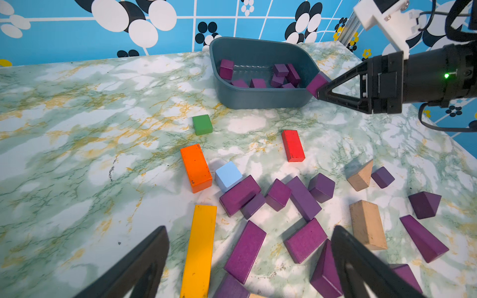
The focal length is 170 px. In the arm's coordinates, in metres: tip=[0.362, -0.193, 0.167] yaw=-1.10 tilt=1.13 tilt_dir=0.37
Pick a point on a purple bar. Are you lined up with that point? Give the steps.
Purple bar: pixel (245, 251)
Spot straight below the gripper: (221, 256)
Gap right in the image ≈ 0.028 m
Gap up in the image ≈ 0.005 m
Image right, in the arm's axes = (cos(yaw), sin(yaw)) = (cos(-1.10), sin(-1.10)) = (0.454, -0.891)
Image up, in the arm's axes = (-sin(yaw), cos(yaw)) = (0.891, 0.454)
Move = gap right × image right + gap up × image up = 0.028 × (0.454, -0.891) + 0.005 × (0.891, 0.454) = (0.017, -0.023) m
New position = tip + move = (0.362, -0.193) + (0.017, -0.023) = (0.379, -0.216) m
Length of the move = √(0.017² + (-0.023)²) = 0.029 m
Lined up (within 0.02 m)? 0.029 ≥ 0.02, so no
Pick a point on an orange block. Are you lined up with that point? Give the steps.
Orange block: pixel (196, 167)
Spot straight below the gripper: (221, 256)
Gap right in the image ≈ -0.047 m
Gap up in the image ≈ 0.098 m
Image right, in the arm's axes = (cos(yaw), sin(yaw)) = (cos(-1.10), sin(-1.10)) = (0.454, -0.891)
Image up, in the arm's axes = (-sin(yaw), cos(yaw)) = (0.891, 0.454)
Move = gap right × image right + gap up × image up = -0.047 × (0.454, -0.891) + 0.098 × (0.891, 0.454) = (0.066, 0.086) m
New position = tip + move = (0.362, -0.193) + (0.066, 0.086) = (0.428, -0.107) m
Length of the move = √(0.066² + 0.086²) = 0.108 m
Lined up (within 0.02 m)? 0.108 ≥ 0.02, so no
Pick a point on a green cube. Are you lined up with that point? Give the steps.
Green cube: pixel (202, 124)
Spot straight below the gripper: (221, 256)
Gap right in the image ≈ -0.053 m
Gap up in the image ≈ 0.185 m
Image right, in the arm's axes = (cos(yaw), sin(yaw)) = (cos(-1.10), sin(-1.10)) = (0.454, -0.891)
Image up, in the arm's axes = (-sin(yaw), cos(yaw)) = (0.891, 0.454)
Move = gap right × image right + gap up × image up = -0.053 × (0.454, -0.891) + 0.185 × (0.891, 0.454) = (0.141, 0.131) m
New position = tip + move = (0.362, -0.193) + (0.141, 0.131) = (0.503, -0.062) m
Length of the move = √(0.141² + 0.131²) = 0.192 m
Lined up (within 0.02 m)? 0.192 ≥ 0.02, so no
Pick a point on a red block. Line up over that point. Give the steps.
Red block: pixel (292, 145)
Spot straight below the gripper: (221, 256)
Gap right in the image ≈ 0.118 m
Gap up in the image ≈ 0.168 m
Image right, in the arm's axes = (cos(yaw), sin(yaw)) = (cos(-1.10), sin(-1.10)) = (0.454, -0.891)
Image up, in the arm's axes = (-sin(yaw), cos(yaw)) = (0.891, 0.454)
Move = gap right × image right + gap up × image up = 0.118 × (0.454, -0.891) + 0.168 × (0.891, 0.454) = (0.203, -0.029) m
New position = tip + move = (0.362, -0.193) + (0.203, -0.029) = (0.565, -0.222) m
Length of the move = √(0.203² + (-0.029)²) = 0.205 m
Lined up before the move (within 0.02 m)? 0.205 ≥ 0.02, so no
